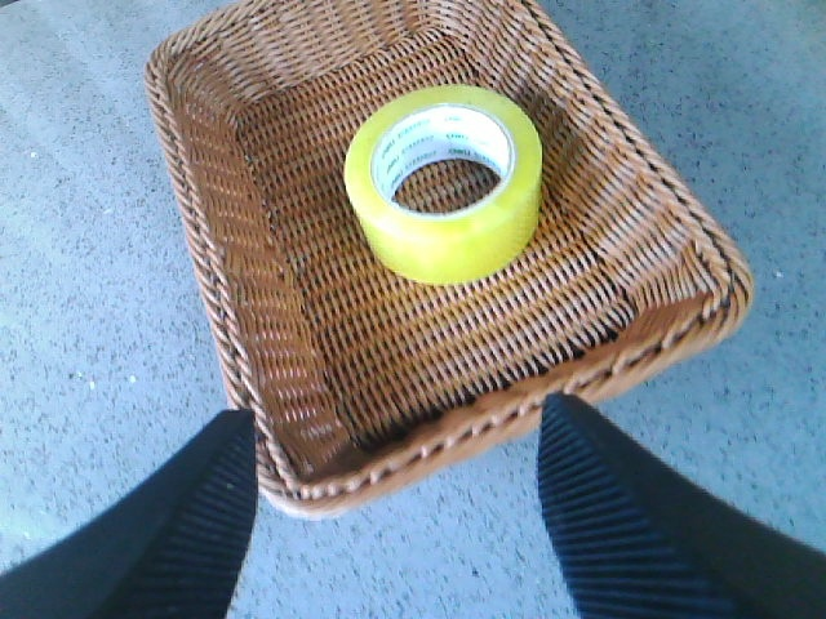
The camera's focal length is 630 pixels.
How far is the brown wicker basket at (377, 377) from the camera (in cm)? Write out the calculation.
Physical span: about 23.8 cm
Edges: (203, 294), (622, 113)
Span in the image = sqrt((622 - 203)^2 + (294 - 113)^2) = 456 px
Distance from the camera = focal length * physical span / span in the image = 630 * 23.8 / 456 = 32.9 cm
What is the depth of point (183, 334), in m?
0.394
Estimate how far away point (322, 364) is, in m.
0.354
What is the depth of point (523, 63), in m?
0.390
